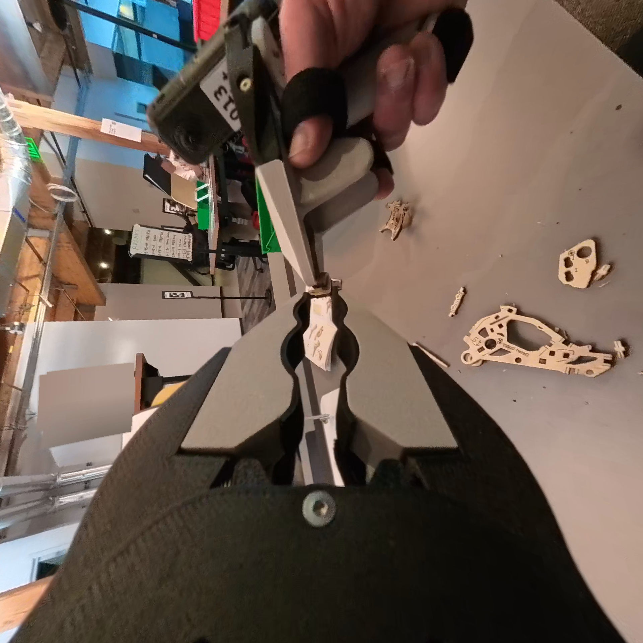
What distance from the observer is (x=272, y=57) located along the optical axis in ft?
0.487

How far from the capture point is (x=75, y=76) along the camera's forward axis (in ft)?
16.006

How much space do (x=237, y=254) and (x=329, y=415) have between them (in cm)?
222.4

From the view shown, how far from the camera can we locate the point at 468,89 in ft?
0.857

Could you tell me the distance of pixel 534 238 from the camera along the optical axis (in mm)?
215

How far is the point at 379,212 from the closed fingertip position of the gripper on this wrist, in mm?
288

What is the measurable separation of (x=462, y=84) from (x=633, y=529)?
0.381m

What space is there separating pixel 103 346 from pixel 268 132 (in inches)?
207.09

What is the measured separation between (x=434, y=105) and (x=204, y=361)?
16.207ft

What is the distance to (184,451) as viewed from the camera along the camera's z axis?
6.3 cm

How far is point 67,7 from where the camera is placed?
4303mm

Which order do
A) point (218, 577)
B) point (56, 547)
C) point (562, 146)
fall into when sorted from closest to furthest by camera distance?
point (218, 577), point (562, 146), point (56, 547)

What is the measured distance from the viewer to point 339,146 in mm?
139

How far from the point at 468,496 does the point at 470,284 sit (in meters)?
0.252

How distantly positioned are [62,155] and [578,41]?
23.509 ft

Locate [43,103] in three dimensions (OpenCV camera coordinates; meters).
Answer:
(-3.978, -3.116, 3.853)

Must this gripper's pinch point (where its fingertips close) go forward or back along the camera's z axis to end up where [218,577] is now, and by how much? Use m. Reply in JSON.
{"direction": "back", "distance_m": 0.110}

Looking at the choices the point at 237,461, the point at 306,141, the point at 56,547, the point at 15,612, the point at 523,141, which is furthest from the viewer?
the point at 56,547

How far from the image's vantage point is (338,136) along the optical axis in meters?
0.140

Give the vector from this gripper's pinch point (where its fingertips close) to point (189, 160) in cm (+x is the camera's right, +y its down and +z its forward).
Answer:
(-10.3, -11.0, 5.9)

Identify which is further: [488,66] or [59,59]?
[59,59]

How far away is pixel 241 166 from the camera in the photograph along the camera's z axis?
3184mm

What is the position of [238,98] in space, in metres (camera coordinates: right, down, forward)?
(-0.041, -0.109, 0.133)

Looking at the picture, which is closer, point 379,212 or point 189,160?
point 189,160

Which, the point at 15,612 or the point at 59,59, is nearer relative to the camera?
the point at 15,612

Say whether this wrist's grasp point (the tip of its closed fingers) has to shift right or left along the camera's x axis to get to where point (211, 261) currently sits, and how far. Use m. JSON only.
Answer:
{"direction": "left", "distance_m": 1.113}

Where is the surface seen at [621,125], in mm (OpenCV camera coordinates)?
(189, -124, 170)
